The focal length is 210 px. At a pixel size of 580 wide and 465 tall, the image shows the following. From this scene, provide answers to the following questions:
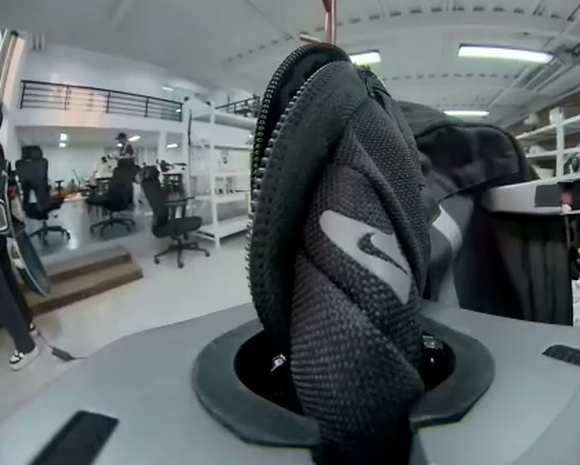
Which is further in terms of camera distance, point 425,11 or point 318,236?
point 425,11

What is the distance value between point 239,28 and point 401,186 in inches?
122.71

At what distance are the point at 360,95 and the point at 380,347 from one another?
0.297ft

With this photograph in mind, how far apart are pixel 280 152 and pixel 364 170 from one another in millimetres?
29

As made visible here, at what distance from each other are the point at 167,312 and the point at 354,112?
2051mm

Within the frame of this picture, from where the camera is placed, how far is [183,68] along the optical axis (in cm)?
275.5

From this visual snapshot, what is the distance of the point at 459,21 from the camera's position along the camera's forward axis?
0.99 meters

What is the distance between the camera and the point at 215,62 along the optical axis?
8.991ft

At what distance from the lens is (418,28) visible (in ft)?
4.22

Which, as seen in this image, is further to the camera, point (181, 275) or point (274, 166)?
point (181, 275)

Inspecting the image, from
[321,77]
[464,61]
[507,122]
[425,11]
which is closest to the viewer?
[321,77]

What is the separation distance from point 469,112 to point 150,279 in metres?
6.49

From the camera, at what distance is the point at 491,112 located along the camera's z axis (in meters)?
2.80

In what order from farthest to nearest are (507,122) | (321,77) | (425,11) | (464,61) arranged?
(507,122), (464,61), (425,11), (321,77)

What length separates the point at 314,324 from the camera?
2.41 inches

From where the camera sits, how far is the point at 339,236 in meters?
0.06

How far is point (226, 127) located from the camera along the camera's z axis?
3.21 m

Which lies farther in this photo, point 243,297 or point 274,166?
point 243,297

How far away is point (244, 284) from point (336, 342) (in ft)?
6.88

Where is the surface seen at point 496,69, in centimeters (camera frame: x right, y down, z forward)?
(311.1, -241.4, 156.6)

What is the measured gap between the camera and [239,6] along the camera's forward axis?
1.45m

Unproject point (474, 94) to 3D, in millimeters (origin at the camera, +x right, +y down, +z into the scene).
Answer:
(3705, -2721, 2575)

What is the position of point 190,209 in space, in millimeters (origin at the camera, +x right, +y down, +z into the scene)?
(-1571, -327, 3241)
